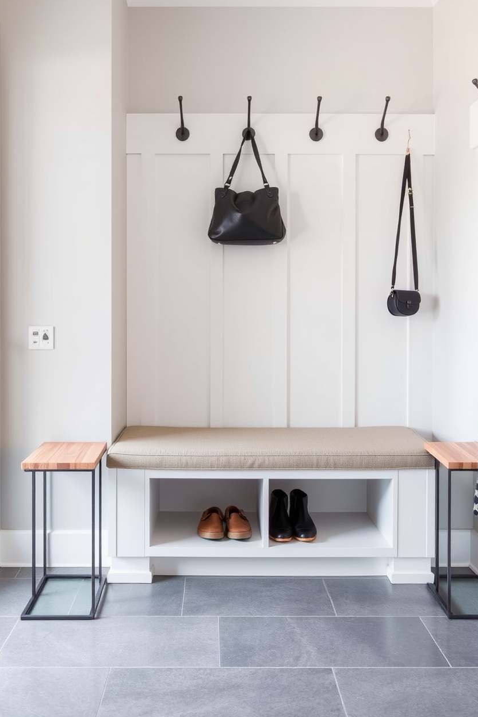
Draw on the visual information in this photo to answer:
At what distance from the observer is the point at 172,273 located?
280 centimetres

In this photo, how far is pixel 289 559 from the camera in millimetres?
2475

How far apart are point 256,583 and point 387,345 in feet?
3.95

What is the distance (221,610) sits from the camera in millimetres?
2183

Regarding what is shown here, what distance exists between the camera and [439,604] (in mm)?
2217

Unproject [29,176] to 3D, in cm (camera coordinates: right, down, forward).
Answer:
(-84, -73, 247)

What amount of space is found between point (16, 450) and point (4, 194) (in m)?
1.04

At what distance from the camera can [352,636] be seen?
201 centimetres

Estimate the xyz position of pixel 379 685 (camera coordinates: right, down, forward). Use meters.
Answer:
(0.40, 0.93, 1.73)

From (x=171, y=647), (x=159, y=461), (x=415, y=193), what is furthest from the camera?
(x=415, y=193)

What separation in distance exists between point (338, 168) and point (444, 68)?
0.62 m

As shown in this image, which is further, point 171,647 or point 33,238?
point 33,238

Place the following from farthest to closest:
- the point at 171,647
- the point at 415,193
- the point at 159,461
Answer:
1. the point at 415,193
2. the point at 159,461
3. the point at 171,647

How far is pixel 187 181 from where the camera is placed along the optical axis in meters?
2.79

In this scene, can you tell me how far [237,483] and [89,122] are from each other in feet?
5.49

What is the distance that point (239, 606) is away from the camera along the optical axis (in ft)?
7.27

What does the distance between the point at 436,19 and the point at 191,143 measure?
125cm

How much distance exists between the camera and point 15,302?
250cm

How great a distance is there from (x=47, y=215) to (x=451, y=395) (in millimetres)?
1845

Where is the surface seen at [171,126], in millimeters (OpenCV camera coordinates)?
(-305, -1048, 2765)

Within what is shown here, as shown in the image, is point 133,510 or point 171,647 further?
point 133,510

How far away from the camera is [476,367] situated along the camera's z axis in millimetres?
2374
